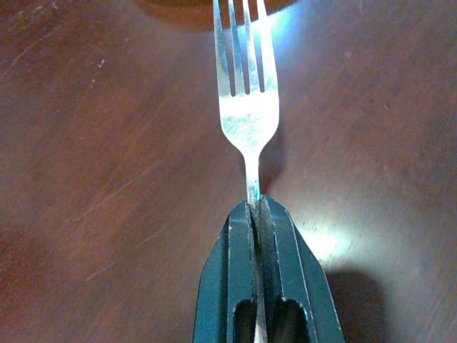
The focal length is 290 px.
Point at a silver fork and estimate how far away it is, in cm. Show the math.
Pixel: (250, 116)
Endpoints: (219, 105), (278, 100)
Size in pixels = √((278 − 219)² + (105 − 100)²) = 59 px
Actual size ≈ 2.3 cm
Depth = focal length × actual size ÷ size in pixels = 290 × 2.3 ÷ 59 = 11.3 cm
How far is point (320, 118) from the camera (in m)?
0.146
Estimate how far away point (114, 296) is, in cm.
14.1
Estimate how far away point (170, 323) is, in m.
0.129
